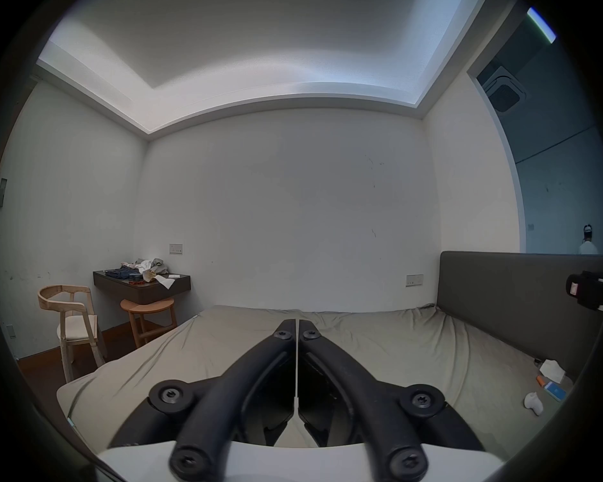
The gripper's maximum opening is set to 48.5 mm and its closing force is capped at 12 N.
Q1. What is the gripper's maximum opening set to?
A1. 48.5 mm

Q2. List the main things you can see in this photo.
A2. Bed, headboard, desk, chair, stool, bottle, black gripper

Q3. does point 329,336 sit further than 2.3 m away from the lens
(yes/no)
A3. No

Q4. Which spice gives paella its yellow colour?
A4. Saffron

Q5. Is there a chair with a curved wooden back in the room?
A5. Yes, a wooden chair with a curved back is on the left side of the room.

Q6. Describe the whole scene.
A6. A black gripper points across a bed with a wrinkled grey-beige sheet in a plain, light-walled bedroom. On the left, a wooden chair and a stool stand by a small dark desk with a pile of things on it. A dark headboard runs along the right, and soft light glows from the recessed ceiling.

